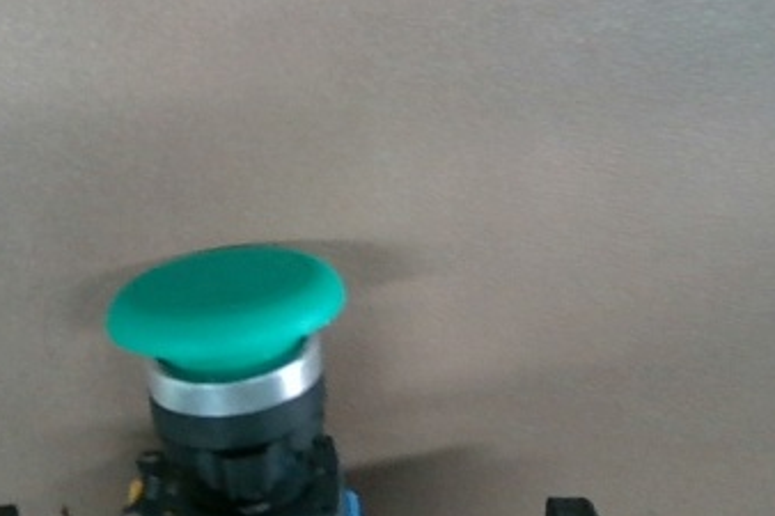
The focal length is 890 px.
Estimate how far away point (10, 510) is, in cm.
14.8
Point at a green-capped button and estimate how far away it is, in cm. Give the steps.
Position in the image: (228, 313)
Opposite edges: (116, 341), (343, 284)
Apparent size = sqrt((343 - 116)^2 + (341 - 284)^2) = 234 px
Real size: about 3.7 cm
Depth = focal length * real size / apparent size = 890 * 3.7 / 234 = 14.1 cm
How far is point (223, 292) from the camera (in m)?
0.145
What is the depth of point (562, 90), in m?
0.161
